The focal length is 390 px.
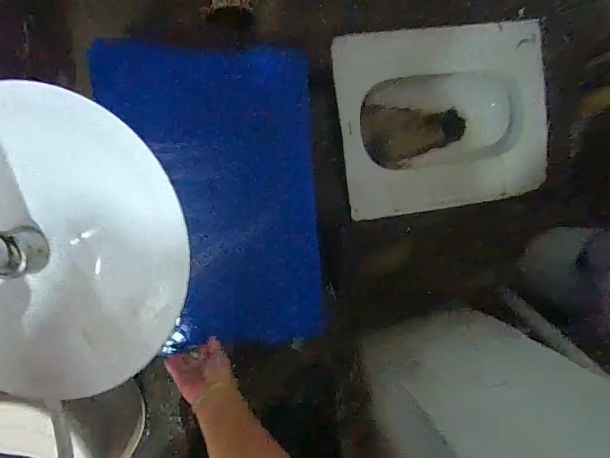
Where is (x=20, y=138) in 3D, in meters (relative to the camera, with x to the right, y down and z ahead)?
(-0.167, -0.053, 0.228)

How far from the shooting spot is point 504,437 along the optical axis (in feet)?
1.757

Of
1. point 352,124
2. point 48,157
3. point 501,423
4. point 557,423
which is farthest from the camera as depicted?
point 352,124

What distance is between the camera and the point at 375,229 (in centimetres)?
89.2

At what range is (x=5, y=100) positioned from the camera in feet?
0.736

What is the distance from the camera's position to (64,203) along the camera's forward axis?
233mm

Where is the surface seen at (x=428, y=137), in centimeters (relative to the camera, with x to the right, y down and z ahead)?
(32.1, -23.8, 100.9)

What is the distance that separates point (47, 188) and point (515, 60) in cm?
104.2

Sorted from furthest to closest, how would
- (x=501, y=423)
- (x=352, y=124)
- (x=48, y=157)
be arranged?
(x=352, y=124), (x=501, y=423), (x=48, y=157)

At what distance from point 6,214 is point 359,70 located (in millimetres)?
759

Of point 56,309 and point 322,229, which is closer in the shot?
point 56,309

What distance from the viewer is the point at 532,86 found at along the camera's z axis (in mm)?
933

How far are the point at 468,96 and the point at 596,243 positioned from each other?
0.476 m

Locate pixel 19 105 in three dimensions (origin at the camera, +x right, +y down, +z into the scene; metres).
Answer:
(-0.165, -0.072, 0.225)

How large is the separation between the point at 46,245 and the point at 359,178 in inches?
28.57

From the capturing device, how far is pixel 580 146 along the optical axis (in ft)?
3.021

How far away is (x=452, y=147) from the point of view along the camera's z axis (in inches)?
41.20

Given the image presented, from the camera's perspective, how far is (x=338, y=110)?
886mm

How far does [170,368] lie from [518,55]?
101.1 centimetres

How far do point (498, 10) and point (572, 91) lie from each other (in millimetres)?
266

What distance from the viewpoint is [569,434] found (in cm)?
45.5

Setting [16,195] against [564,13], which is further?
[564,13]

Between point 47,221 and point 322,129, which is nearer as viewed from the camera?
point 47,221
